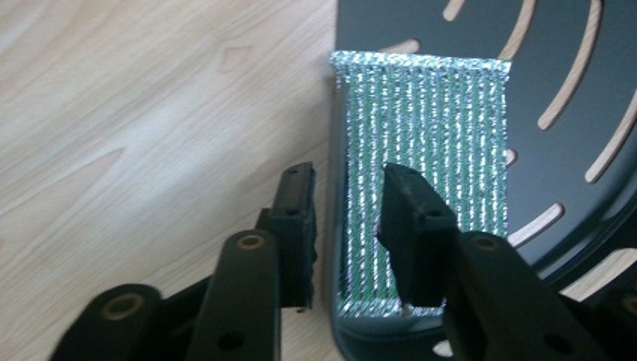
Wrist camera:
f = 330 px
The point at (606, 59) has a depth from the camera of 18.7 cm.
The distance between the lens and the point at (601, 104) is 18.5 cm.
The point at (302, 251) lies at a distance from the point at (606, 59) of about 22.0 cm.
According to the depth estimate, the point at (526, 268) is 6.3 cm from the camera.
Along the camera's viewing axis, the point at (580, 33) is 18.7 cm out.
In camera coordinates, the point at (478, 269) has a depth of 6.3 cm.
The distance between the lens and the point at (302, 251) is 7.8 cm.
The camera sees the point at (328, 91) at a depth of 17.5 cm.
